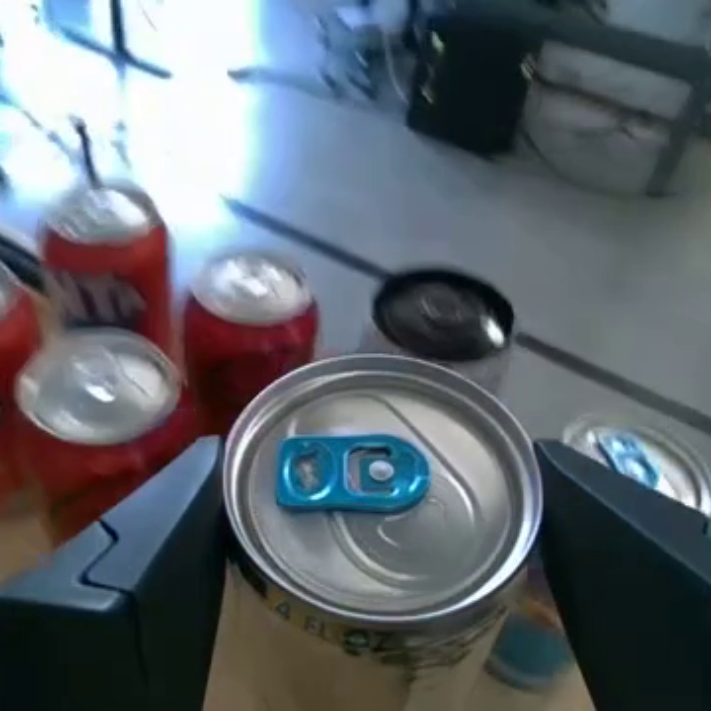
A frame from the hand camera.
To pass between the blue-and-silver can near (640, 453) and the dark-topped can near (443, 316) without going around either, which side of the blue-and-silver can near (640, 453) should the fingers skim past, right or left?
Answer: left
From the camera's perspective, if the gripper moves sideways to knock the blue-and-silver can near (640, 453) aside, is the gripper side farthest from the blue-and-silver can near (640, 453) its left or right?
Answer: left
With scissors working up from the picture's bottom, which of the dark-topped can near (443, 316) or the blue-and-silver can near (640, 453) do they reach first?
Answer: the blue-and-silver can
